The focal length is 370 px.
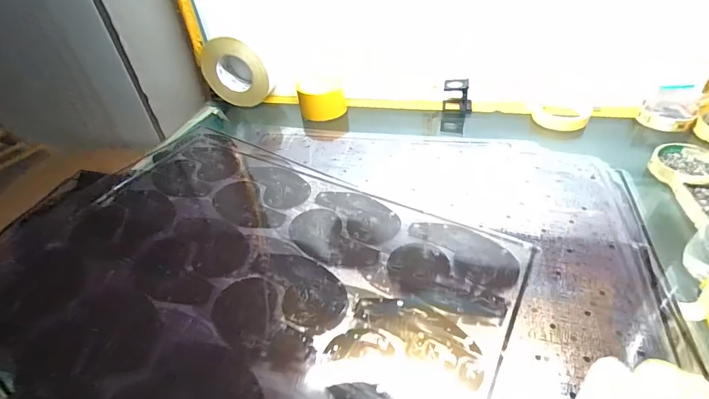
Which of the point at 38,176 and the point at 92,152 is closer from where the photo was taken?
the point at 38,176

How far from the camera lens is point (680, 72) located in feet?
2.108

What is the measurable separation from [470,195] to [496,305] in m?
0.185

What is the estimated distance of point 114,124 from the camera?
1038 millimetres

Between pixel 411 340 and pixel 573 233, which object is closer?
pixel 411 340

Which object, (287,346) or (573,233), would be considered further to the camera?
(573,233)

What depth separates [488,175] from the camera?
552 mm

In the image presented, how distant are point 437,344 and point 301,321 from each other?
138mm

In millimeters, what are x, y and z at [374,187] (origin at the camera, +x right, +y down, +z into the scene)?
(30, -18, 547)

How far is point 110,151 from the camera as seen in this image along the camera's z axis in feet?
3.511

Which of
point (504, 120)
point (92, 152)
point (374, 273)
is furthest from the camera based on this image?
point (92, 152)

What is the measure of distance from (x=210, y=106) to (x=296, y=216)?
1.461 ft

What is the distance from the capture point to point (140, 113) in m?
1.113

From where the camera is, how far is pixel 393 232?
46.9 cm

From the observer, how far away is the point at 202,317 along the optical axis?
39.4cm

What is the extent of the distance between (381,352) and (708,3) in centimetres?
75.7

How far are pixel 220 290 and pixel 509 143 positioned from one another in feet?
1.599

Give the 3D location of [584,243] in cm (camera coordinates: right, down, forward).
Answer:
(27.2, 5.2, 43.8)

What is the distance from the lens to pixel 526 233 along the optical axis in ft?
1.494

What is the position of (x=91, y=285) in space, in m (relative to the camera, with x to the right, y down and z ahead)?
(-0.303, 0.099, 0.426)

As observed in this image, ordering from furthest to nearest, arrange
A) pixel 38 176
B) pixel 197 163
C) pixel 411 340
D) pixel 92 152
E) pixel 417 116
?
pixel 92 152
pixel 38 176
pixel 417 116
pixel 197 163
pixel 411 340

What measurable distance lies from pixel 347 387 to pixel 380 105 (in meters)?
0.568

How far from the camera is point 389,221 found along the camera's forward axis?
48.6cm
